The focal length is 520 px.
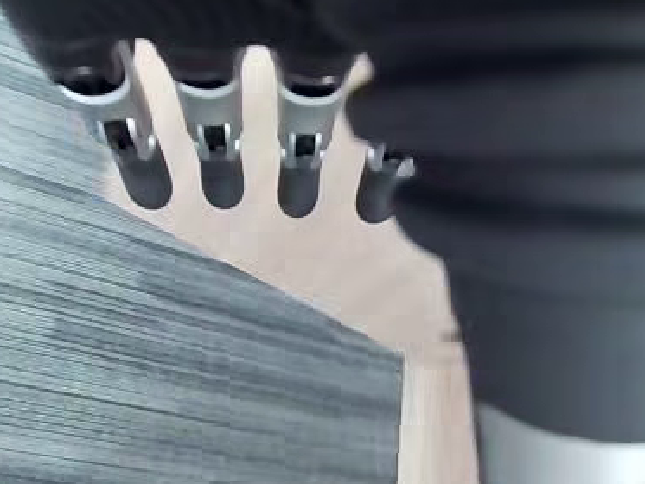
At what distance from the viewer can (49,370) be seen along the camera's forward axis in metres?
0.503

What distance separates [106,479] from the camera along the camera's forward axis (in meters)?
0.485

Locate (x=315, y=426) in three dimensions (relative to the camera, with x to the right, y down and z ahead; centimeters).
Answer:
(-0.9, 21.8, 59.8)

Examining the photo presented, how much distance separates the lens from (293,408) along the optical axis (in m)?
0.594

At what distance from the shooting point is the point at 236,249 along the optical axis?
52.7 centimetres

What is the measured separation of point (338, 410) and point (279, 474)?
10.5 centimetres

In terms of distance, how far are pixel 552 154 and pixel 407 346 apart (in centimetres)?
56.2

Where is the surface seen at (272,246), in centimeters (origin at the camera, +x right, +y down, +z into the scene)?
(-4.8, 0.5, 49.5)

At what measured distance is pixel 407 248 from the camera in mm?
422

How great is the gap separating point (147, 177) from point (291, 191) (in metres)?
0.045

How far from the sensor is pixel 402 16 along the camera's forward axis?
0.042 m

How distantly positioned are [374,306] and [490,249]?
1.590 feet

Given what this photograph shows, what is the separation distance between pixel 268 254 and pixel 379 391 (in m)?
0.257

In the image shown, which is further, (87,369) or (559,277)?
(87,369)

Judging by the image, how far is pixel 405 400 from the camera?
25.76 inches

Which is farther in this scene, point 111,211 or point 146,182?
point 111,211

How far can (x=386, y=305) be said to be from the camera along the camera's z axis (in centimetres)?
52.1

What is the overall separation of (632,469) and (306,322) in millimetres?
592

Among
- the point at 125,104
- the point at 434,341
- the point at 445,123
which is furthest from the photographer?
the point at 434,341

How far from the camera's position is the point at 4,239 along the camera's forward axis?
536 millimetres

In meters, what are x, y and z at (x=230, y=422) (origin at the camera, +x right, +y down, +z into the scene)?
(-0.102, 0.200, 0.557)

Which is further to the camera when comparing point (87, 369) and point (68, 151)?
point (68, 151)

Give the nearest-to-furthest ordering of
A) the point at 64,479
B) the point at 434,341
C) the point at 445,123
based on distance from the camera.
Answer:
the point at 445,123 < the point at 64,479 < the point at 434,341
